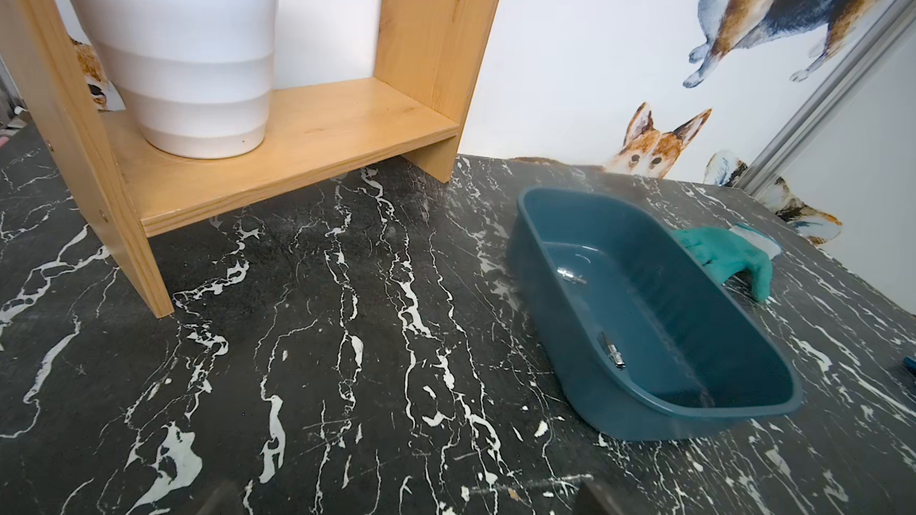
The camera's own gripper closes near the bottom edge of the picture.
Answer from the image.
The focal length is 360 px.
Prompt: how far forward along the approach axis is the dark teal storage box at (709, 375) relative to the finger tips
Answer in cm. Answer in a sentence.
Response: Along where the gripper points, the separation between its tips and the dark teal storage box at (709, 375) is 18.2 cm.

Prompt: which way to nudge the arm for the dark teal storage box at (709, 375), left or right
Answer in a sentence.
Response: Relative to the gripper, the dark teal storage box at (709, 375) is on the right.

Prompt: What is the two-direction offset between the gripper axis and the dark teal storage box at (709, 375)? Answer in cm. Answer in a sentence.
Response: The in-plane displacement from the gripper axis to the dark teal storage box at (709, 375) amounts to 25.8 cm to the right and 10.6 cm down.

